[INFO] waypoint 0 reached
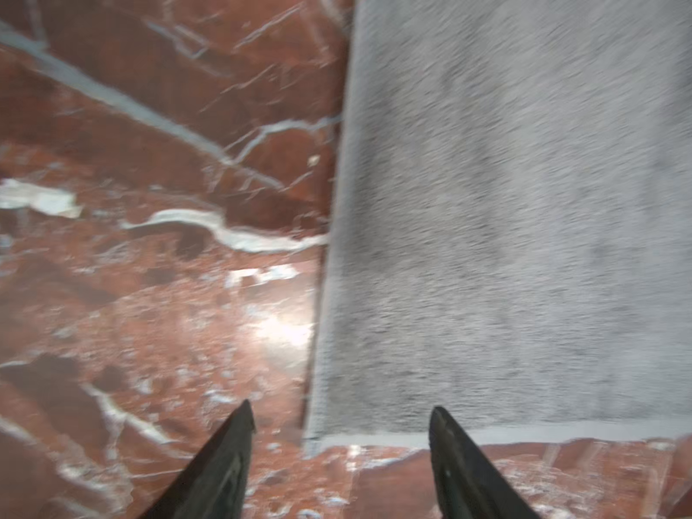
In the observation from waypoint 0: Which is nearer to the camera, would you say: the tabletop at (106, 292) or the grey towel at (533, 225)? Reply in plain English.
I'd say the tabletop.
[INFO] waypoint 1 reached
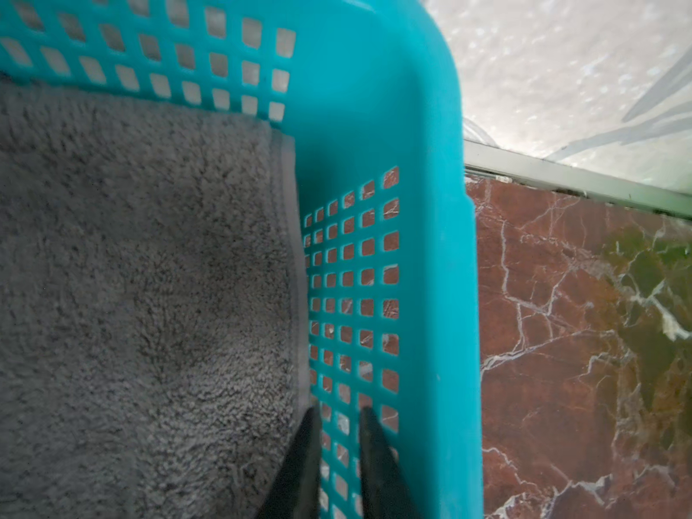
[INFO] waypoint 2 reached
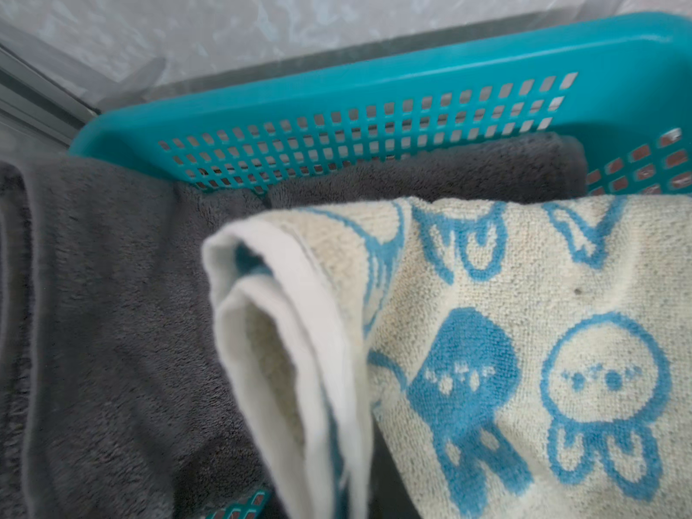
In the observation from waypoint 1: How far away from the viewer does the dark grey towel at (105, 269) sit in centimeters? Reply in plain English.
That's 11.5 centimeters.
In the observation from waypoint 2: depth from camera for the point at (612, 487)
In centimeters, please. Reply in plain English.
I'd say 11.5 centimeters.
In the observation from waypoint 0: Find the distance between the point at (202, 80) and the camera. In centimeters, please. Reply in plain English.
The point at (202, 80) sits about 13.2 centimeters away.
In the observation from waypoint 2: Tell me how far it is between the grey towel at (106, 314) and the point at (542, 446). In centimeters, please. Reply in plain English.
I'd say 20.9 centimeters.
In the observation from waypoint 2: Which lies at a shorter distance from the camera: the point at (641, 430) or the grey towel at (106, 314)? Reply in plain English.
Pretty sure it's the point at (641, 430).
